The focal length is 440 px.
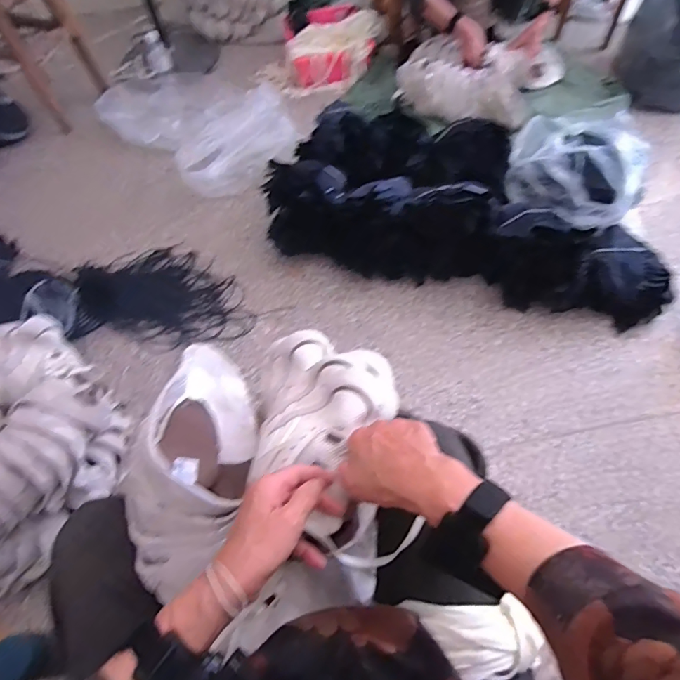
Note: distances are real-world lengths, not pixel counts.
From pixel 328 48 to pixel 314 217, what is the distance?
827 millimetres

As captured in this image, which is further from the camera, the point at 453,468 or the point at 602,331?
the point at 602,331

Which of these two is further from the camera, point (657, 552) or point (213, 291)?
point (213, 291)

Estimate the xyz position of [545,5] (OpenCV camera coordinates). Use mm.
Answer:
(676, -1099, 1453)

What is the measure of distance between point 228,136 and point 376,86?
69.1cm

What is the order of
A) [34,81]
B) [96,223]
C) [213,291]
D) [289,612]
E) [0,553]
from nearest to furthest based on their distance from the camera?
[289,612] < [0,553] < [213,291] < [96,223] < [34,81]

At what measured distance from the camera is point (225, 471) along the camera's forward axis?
0.53 meters

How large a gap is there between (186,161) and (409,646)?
1296 millimetres

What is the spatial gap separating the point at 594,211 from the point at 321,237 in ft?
2.30

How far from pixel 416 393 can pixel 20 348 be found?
819 mm

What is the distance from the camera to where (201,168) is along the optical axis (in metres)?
1.31

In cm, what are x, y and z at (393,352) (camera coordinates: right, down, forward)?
(13.1, 3.2, 109.2)

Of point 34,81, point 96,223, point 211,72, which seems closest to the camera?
point 96,223

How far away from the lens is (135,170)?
1429mm

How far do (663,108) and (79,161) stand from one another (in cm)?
196.5

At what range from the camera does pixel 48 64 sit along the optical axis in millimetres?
1521

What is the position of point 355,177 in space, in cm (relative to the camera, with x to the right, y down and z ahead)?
(4.4, -45.7, 124.2)

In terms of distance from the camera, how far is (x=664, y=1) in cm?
132.4

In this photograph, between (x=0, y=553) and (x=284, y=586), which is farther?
(x=0, y=553)

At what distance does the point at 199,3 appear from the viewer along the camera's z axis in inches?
67.64

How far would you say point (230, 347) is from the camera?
1.11 metres

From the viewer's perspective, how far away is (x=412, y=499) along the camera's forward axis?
1.136 feet

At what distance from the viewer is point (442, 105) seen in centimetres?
145.1
